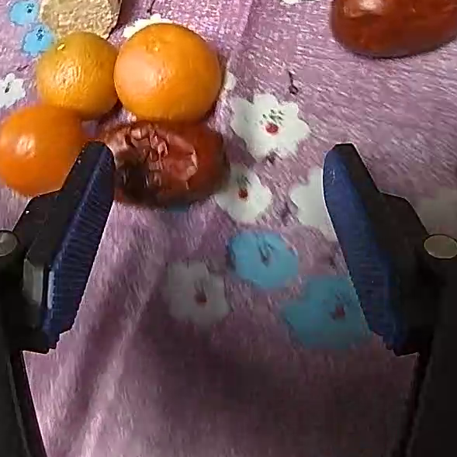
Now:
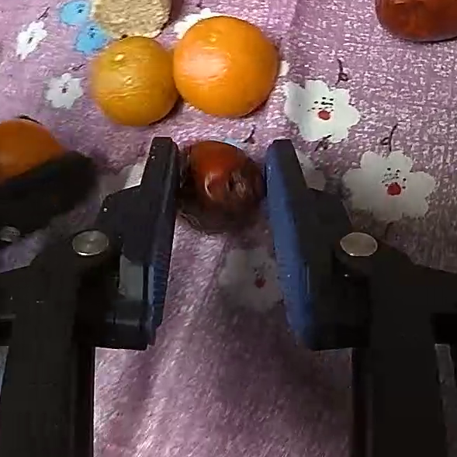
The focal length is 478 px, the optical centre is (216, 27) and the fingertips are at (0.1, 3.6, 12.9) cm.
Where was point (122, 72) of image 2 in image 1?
[64, 75]
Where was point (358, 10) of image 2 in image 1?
[311, 22]
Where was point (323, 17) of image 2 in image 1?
[276, 29]
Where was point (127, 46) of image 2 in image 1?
[71, 49]
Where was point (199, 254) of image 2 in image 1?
[138, 265]
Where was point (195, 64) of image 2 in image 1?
[136, 71]
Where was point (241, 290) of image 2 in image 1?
[180, 304]
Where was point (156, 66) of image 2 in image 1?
[97, 71]
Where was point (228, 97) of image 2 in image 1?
[168, 107]
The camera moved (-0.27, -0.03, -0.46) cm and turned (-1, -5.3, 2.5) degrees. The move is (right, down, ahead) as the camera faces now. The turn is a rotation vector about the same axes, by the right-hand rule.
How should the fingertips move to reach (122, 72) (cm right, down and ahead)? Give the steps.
In image 1: (64, 75)
Lens distortion: small
Corrected for the turn = (64, 75) rotated by (1, 5.3, -2.5) degrees = (114, 71)
Shift in x = 114 - 122 = -8 px, too small to triangulate
Depth ≈ 16.5 cm
Right of the camera = (x - centre x) * depth / focal length = (122 - 216) * 16.5 / 478 = -3.2 cm
Down from the camera = (y - centre y) * depth / focal length = (72 - 27) * 16.5 / 478 = 1.6 cm
From the fingertips = (right, down, depth) - fingertips = (-3.2, 1.6, 16.5) - (0.1, 3.6, 12.9) = (-3.3, -2.0, 3.6) cm
Between the fingers? no
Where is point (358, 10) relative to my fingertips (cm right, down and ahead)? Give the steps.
In image 1: (311, 22)
Lens distortion: small
Corrected for the turn = (311, 22) rotated by (1, 5.3, -2.5) degrees = (357, 8)
Shift in y = 8 - 10 = -2 px, too small to triangulate
Depth ≈ 17.7 cm
Right of the camera = (x - centre x) * depth / focal length = (358 - 216) * 17.7 / 478 = 5.3 cm
Down from the camera = (y - centre y) * depth / focal length = (10 - 27) * 17.7 / 478 = -0.6 cm
From the fingertips = (right, down, depth) - fingertips = (5.3, -0.6, 17.7) - (0.1, 3.6, 12.9) = (5.2, -4.2, 4.8) cm
Between the fingers? no
